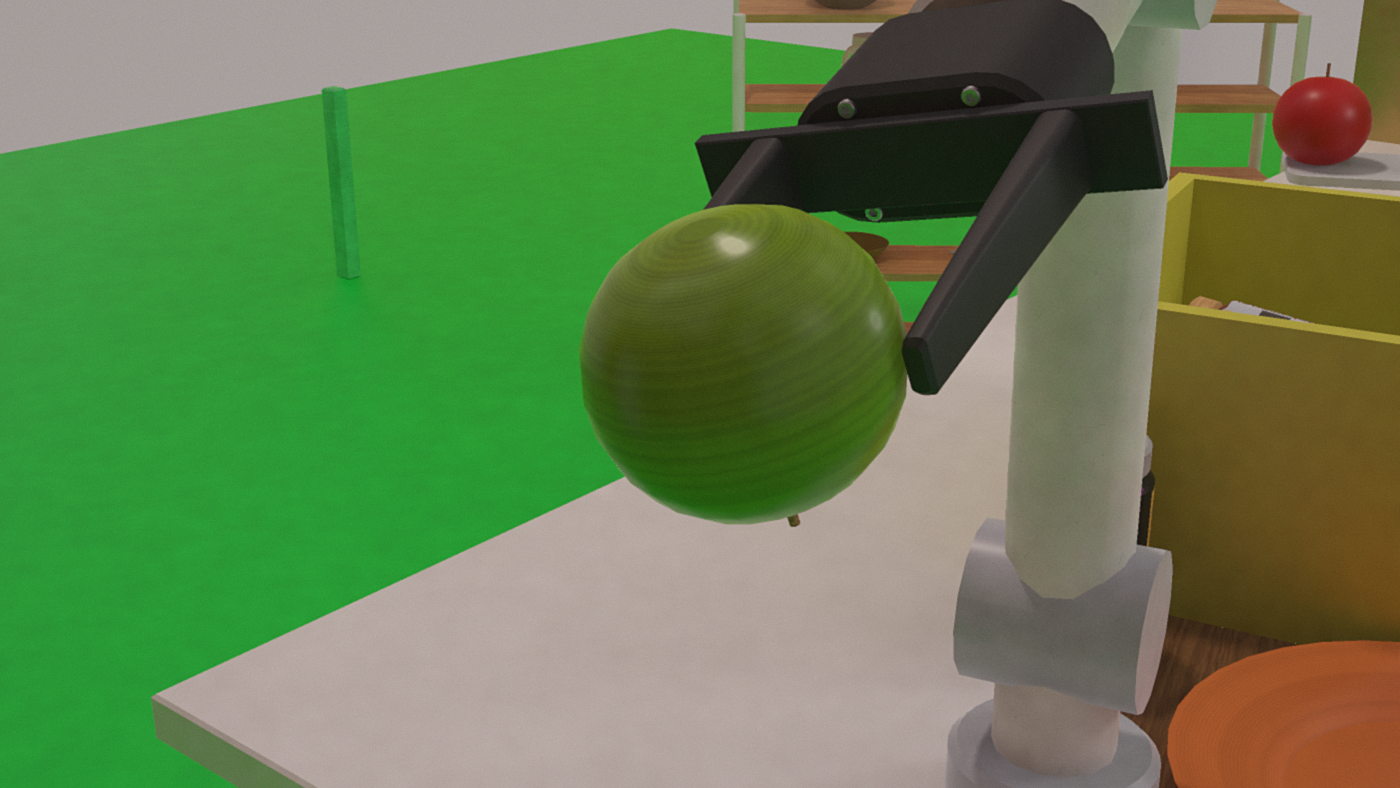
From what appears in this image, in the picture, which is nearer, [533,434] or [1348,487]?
[1348,487]

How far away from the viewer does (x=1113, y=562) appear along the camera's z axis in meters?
0.675

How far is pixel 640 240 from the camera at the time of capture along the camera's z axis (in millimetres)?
4023

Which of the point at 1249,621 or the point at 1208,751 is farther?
the point at 1249,621

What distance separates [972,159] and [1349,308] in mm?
762

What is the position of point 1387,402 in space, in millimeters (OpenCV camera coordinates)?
(333, 4, 821)

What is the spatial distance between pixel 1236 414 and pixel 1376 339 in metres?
0.078

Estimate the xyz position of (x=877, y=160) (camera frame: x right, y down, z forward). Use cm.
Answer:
(4.6, -6.0, 43.4)

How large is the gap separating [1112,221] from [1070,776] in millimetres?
241

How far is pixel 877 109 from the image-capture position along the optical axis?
17.04 inches

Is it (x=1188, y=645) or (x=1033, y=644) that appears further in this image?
(x=1188, y=645)

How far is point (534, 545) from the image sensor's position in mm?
1001

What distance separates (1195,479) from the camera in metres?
0.881

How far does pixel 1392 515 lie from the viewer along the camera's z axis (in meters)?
0.837

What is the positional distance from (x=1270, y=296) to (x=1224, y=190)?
0.252ft

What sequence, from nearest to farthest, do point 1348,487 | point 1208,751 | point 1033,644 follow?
point 1033,644 < point 1208,751 < point 1348,487

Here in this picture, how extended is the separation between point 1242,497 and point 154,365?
2696 mm

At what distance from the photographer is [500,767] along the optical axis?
78.3 cm

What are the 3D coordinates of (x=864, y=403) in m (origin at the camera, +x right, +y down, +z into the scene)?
(0.032, 0.002, 0.329)

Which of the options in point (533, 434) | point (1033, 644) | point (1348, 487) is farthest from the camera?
point (533, 434)

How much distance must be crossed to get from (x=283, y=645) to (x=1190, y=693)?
0.460 meters

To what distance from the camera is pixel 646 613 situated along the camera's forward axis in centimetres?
92.2

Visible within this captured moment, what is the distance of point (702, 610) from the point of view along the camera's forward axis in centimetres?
92.5
